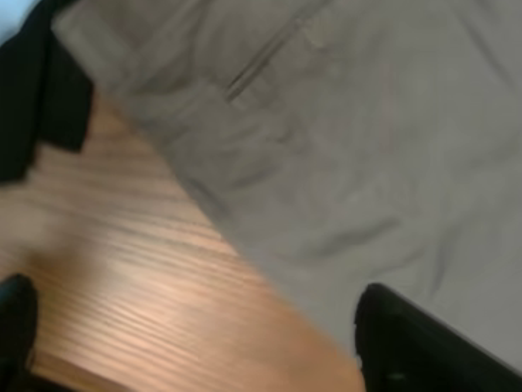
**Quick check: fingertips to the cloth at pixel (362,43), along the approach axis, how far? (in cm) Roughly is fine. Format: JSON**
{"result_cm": 21}

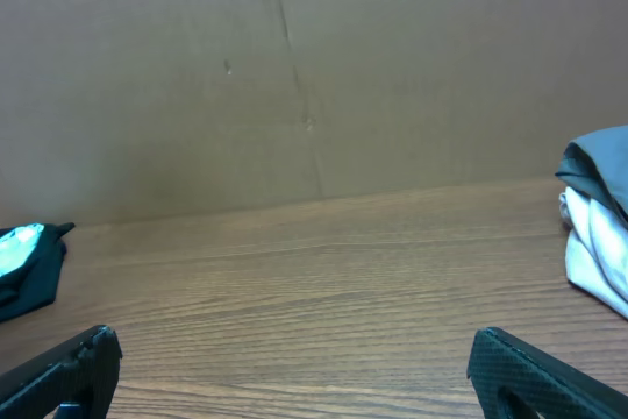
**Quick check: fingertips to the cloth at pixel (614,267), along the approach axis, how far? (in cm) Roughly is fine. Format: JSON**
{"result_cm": 19}

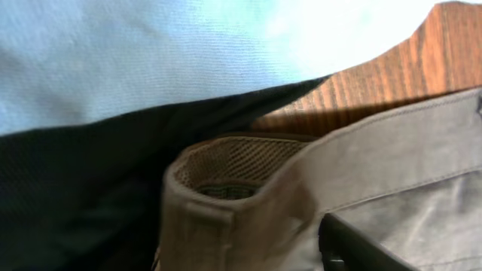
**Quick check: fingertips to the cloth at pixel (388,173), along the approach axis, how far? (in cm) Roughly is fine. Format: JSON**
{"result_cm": 2}

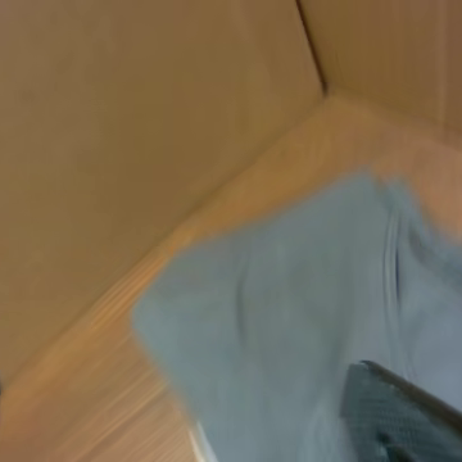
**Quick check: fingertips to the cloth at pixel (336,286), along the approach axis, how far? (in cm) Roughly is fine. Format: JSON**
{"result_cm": 28}

